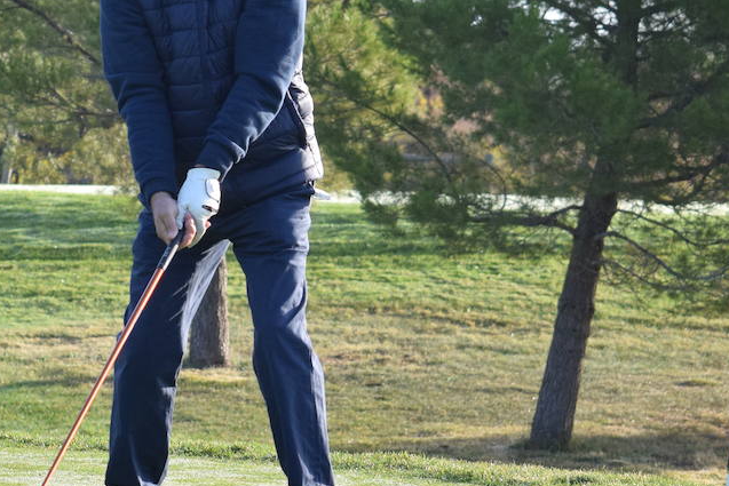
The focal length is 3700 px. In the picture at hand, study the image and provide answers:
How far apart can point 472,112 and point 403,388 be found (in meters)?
9.13

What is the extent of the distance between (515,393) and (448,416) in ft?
6.51

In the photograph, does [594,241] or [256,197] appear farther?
[594,241]

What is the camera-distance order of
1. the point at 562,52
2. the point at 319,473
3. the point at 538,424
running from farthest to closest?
the point at 538,424 → the point at 562,52 → the point at 319,473

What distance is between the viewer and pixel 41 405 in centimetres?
3136

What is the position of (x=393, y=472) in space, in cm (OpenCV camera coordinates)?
(14, 109, 1762)

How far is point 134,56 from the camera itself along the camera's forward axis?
9607mm

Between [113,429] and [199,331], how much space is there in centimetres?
2571

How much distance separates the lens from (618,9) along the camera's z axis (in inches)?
992

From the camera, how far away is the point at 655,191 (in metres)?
25.4

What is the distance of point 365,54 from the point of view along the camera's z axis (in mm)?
28225

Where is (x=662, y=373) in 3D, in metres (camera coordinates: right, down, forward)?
(2.90, 1.27, 36.31)

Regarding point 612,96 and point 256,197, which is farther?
point 612,96

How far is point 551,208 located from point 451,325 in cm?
1119

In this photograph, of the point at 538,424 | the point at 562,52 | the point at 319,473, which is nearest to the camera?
the point at 319,473

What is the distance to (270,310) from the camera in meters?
9.33

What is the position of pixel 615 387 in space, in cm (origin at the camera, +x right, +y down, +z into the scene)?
(236, 135, 3498)

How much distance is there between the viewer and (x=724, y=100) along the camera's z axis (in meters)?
23.8

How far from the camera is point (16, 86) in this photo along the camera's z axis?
31947mm

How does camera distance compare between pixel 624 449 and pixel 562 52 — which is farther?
pixel 624 449

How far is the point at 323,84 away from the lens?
90.3 feet

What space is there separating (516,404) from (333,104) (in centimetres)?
649

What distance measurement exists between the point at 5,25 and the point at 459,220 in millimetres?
7654
